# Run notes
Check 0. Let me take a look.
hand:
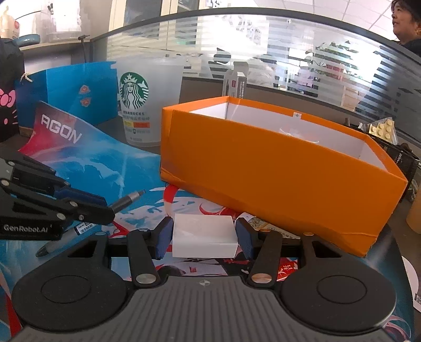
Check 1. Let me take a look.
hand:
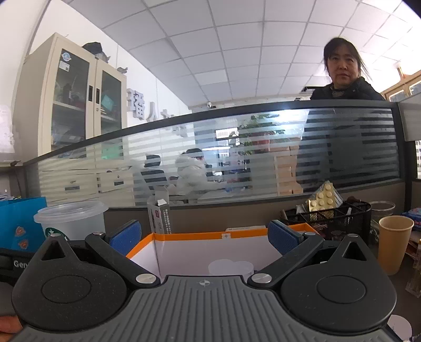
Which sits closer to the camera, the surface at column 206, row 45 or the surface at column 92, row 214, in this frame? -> the surface at column 92, row 214
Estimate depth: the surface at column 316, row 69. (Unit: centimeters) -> 291.0 centimeters
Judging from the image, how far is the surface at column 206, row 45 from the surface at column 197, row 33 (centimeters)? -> 29.1 centimeters
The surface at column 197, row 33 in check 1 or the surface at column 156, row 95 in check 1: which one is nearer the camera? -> the surface at column 197, row 33 in check 1
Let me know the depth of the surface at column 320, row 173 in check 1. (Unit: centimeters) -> 39.9 centimeters
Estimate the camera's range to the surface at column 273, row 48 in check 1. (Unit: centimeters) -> 238.1 centimeters
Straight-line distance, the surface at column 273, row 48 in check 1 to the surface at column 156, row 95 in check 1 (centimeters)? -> 202.4 centimeters
